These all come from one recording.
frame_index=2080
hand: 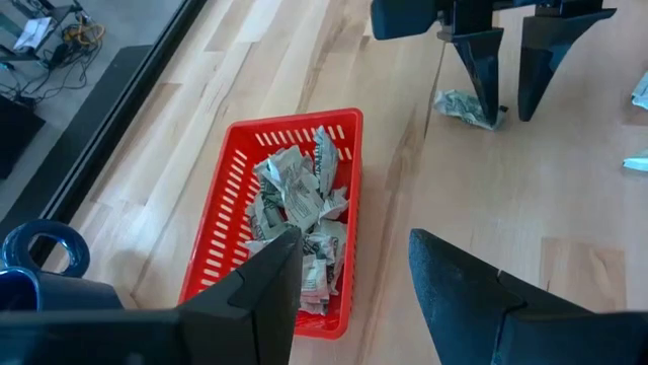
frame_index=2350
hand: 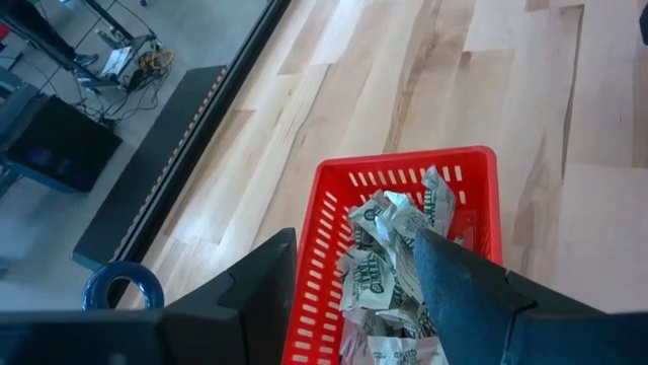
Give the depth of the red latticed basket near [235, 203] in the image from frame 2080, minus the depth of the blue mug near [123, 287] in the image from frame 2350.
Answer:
-8.0 centimeters
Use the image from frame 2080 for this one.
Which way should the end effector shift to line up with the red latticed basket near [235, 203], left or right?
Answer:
left
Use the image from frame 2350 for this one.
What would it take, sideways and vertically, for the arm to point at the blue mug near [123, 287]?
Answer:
left by 22.3 centimeters, down by 16.0 centimeters
